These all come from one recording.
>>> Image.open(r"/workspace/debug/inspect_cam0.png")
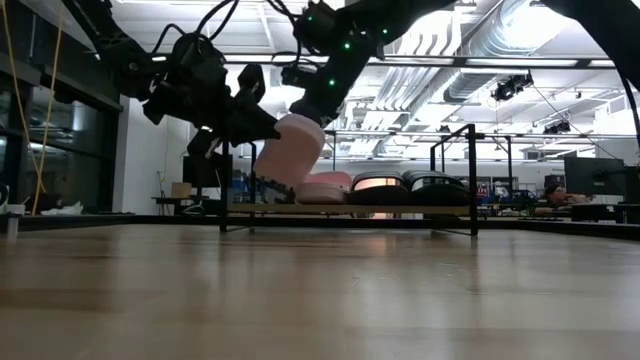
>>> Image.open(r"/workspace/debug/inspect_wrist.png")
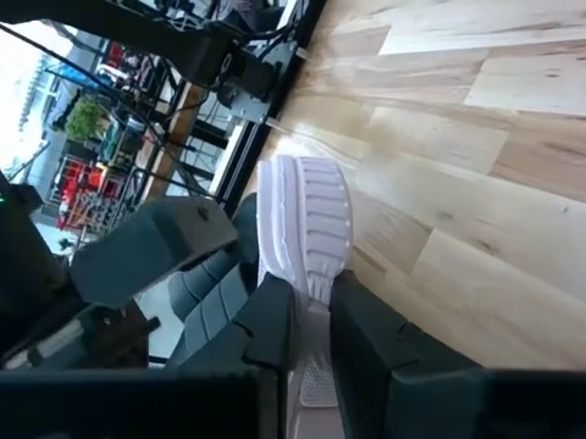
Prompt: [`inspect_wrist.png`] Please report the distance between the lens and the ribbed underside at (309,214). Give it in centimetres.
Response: 10.7 cm

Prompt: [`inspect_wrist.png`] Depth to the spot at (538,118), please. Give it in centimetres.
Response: 24.3 cm

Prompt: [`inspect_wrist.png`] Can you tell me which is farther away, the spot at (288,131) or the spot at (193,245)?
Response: the spot at (288,131)

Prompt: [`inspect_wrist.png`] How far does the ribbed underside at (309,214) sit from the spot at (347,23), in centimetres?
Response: 47.5 cm

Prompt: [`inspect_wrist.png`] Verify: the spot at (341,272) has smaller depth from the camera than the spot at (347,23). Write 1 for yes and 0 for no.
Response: 1

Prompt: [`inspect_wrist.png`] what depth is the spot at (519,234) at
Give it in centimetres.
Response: 23.1 cm

